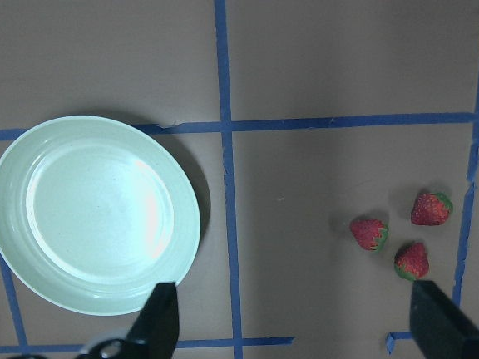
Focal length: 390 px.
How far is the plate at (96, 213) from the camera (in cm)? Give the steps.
Actual size ≈ 19.7 cm
Edges: (96, 117), (96, 314)
Apparent size = 314 - 117 = 197 px
Depth = focal length * actual size / apparent size = 390 * 19.7 / 197 = 39.0 cm
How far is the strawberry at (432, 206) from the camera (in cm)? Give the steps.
Actual size ≈ 3.0 cm
Edges: (432, 194), (432, 225)
Apparent size = 225 - 194 = 31 px
Depth = focal length * actual size / apparent size = 390 * 3.0 / 31 = 37.7 cm
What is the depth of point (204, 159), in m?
0.374
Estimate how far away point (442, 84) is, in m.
0.358
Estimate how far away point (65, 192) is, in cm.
37.6
